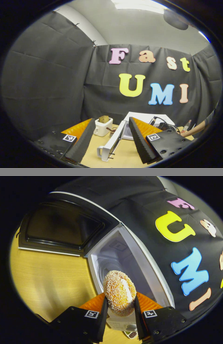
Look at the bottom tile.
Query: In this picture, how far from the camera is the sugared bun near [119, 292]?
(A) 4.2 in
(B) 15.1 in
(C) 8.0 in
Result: (A)
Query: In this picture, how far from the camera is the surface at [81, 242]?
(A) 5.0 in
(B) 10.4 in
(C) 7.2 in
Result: (B)
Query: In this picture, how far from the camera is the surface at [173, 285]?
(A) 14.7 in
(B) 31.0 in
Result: (A)
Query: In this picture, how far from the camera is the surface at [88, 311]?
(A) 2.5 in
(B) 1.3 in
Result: (A)
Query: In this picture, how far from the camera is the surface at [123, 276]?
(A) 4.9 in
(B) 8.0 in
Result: (A)
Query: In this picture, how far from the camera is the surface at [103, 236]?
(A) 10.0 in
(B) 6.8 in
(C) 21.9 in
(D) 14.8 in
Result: (A)
